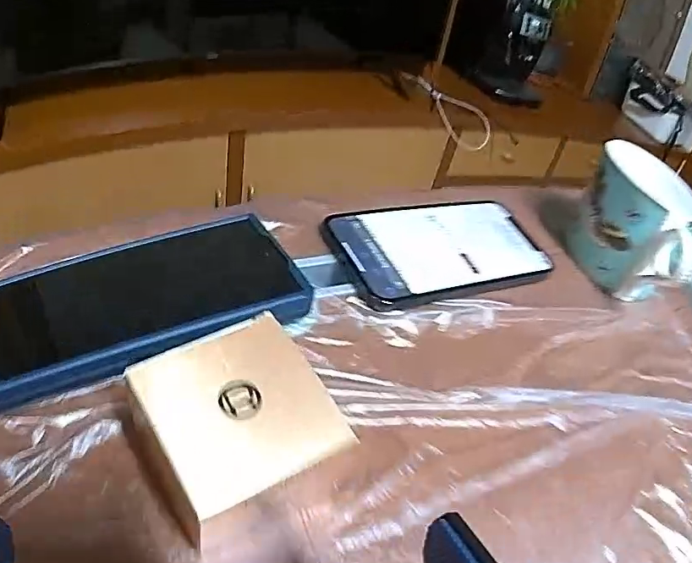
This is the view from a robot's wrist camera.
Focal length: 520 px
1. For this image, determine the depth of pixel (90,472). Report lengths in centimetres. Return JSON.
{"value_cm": 17.0}
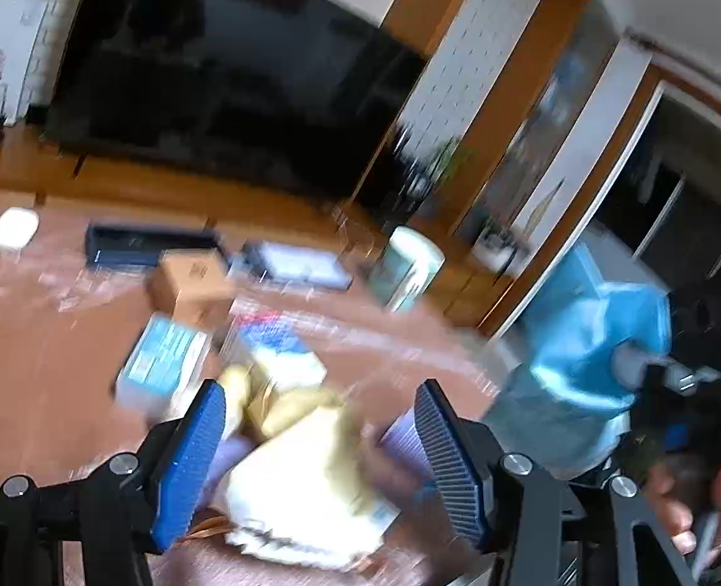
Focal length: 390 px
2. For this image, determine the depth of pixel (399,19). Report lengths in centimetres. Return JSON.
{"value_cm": 139.3}
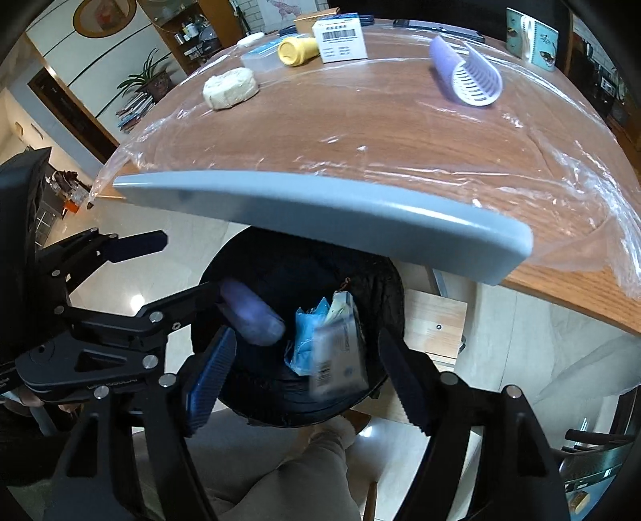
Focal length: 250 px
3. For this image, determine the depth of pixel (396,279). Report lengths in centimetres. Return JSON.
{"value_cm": 22.2}
